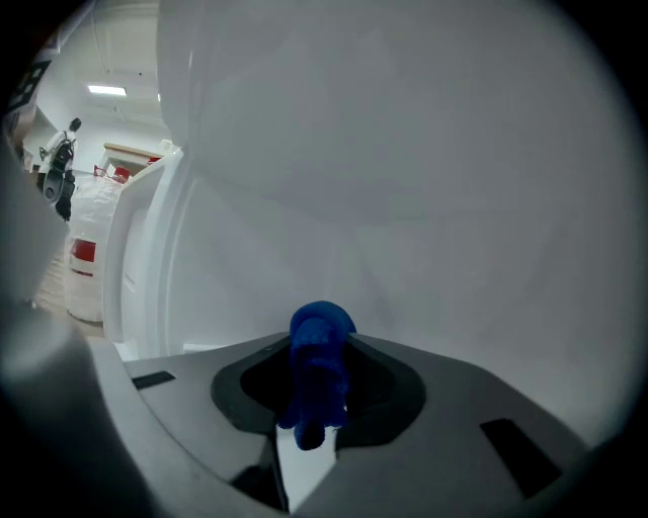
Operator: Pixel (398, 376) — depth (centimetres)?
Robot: 5.1 cm
